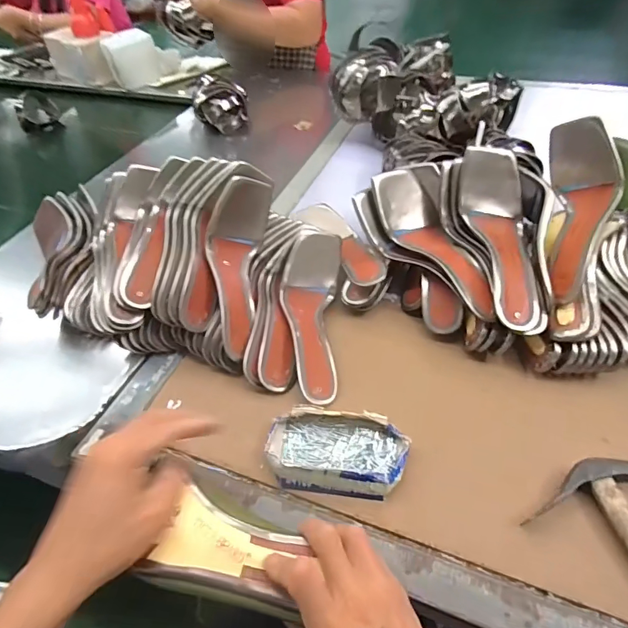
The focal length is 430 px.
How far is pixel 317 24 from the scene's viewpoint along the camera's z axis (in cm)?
122.9

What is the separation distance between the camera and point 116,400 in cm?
50.8

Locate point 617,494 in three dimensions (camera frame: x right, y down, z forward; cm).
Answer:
(26.3, 15.7, 37.7)

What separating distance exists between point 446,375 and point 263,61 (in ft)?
3.771

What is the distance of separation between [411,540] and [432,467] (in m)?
0.075

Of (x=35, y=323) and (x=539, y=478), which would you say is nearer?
(x=539, y=478)

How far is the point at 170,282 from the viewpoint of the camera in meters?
0.508

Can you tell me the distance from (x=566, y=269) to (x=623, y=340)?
3.77 inches

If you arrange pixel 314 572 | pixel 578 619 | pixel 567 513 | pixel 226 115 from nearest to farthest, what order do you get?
pixel 314 572 < pixel 578 619 < pixel 567 513 < pixel 226 115

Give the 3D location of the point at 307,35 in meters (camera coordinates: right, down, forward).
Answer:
(-0.018, -0.794, 1.241)

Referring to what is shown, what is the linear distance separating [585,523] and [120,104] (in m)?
1.492

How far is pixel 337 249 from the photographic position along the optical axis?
581 millimetres

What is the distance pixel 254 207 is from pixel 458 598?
46.4 cm

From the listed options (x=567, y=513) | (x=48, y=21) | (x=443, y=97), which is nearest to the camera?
(x=567, y=513)

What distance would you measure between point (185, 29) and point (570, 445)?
1.241 metres

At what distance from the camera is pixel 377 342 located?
0.548 meters

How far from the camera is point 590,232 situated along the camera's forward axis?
0.481m

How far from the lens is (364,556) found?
0.305m

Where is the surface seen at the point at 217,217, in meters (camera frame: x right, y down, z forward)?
(-0.117, -0.117, 0.529)

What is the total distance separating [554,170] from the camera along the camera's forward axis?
0.538m

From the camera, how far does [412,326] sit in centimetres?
56.1

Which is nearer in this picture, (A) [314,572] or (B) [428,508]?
(A) [314,572]

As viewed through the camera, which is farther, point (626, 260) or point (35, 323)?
point (35, 323)
